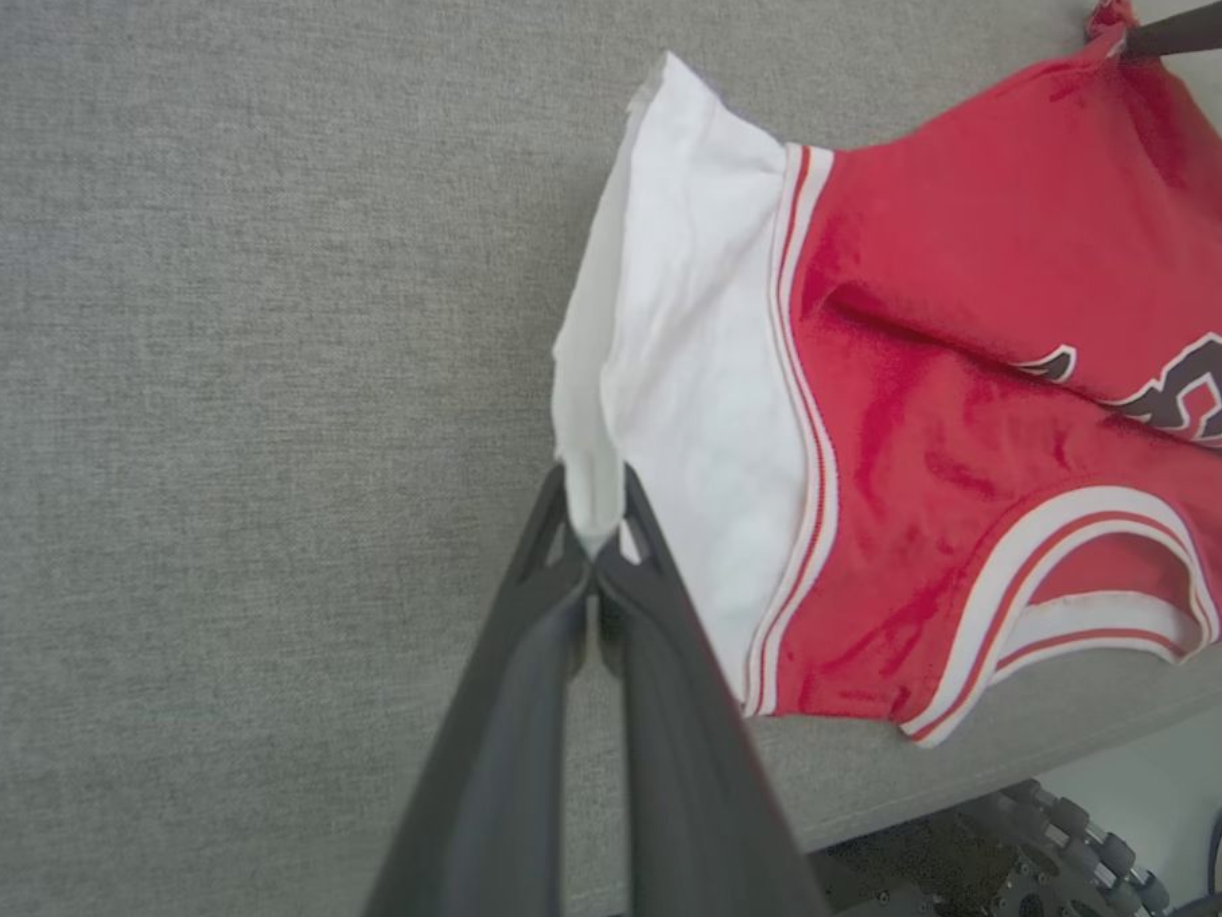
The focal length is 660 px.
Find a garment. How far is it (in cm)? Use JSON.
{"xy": [971, 361], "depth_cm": 21.7}
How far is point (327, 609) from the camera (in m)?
0.157
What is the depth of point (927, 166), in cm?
22.3
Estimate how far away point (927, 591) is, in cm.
20.8
